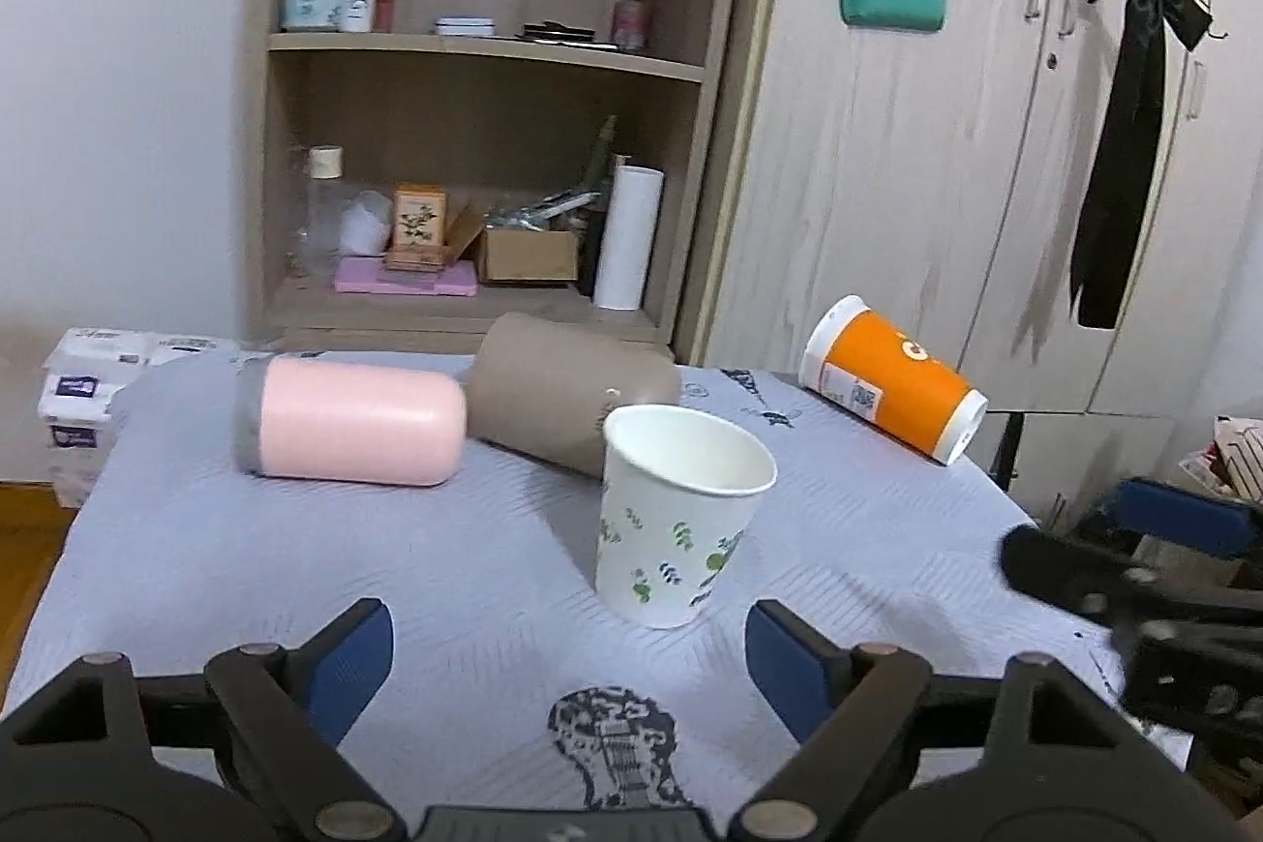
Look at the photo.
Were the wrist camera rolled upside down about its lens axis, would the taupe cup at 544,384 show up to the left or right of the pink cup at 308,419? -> Left.
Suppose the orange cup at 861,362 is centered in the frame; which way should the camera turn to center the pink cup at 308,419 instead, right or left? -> Left.
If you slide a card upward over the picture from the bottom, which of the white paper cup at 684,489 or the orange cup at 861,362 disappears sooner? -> The white paper cup.
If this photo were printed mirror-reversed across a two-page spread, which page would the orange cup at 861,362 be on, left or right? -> Left.
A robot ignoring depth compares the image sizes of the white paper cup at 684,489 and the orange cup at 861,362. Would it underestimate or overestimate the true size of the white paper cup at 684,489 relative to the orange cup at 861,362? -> Overestimate.
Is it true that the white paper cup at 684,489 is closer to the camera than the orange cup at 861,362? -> Yes.
